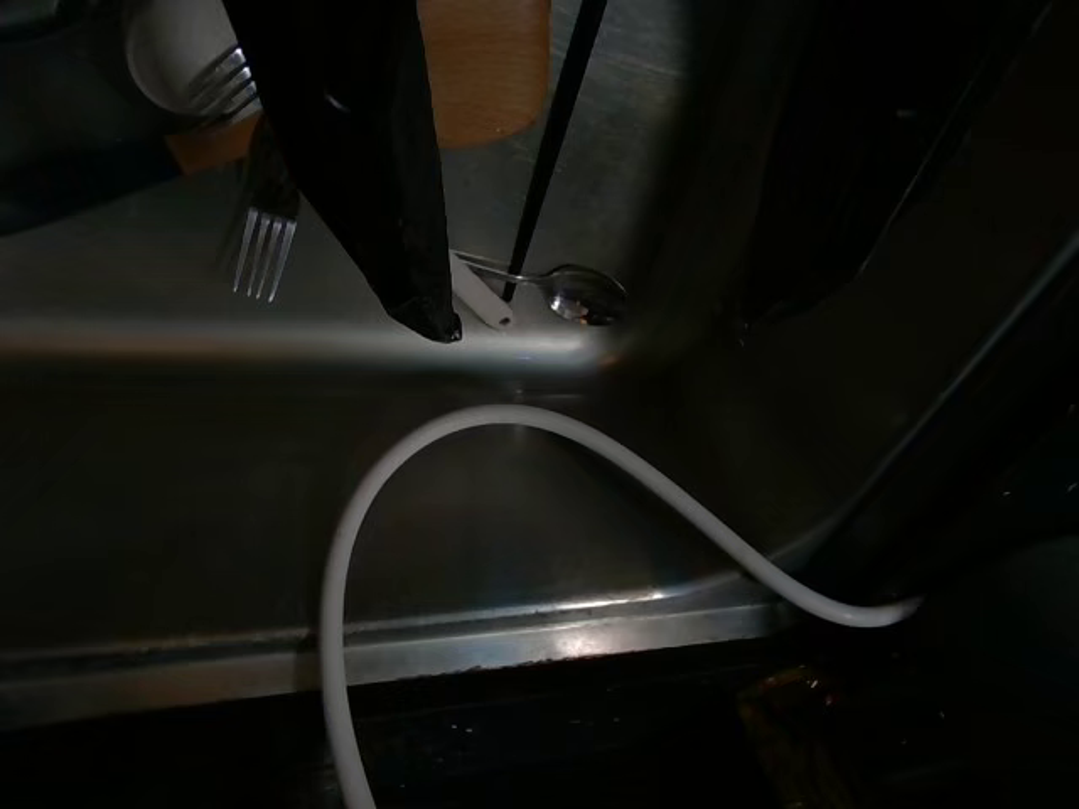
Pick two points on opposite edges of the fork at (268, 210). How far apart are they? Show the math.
Real size ~ 2.7 cm
Endpoints: (244, 207), (297, 214)
Size in pixels = sqrt((297 - 244)**2 + (214 - 207)**2) = 53 px
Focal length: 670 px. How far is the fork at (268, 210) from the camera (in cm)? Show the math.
Distance = focal length * real size / size in pixels = 670 * 2.7 / 53 = 34.1 cm
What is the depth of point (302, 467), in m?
0.360
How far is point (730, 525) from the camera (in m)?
0.369
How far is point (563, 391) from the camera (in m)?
0.438
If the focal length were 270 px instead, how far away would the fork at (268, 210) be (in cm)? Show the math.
Distance = focal length * real size / size in pixels = 270 * 2.7 / 53 = 13.8 cm
